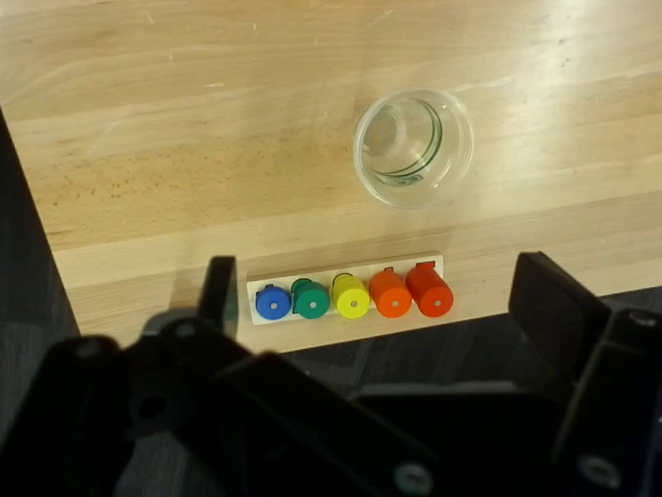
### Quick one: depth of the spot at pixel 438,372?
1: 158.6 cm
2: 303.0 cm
1: 158.6 cm

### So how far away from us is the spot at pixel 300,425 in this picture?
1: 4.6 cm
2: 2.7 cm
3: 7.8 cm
3: 7.8 cm

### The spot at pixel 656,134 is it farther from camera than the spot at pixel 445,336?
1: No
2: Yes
1: No

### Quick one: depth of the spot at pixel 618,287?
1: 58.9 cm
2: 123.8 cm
1: 58.9 cm

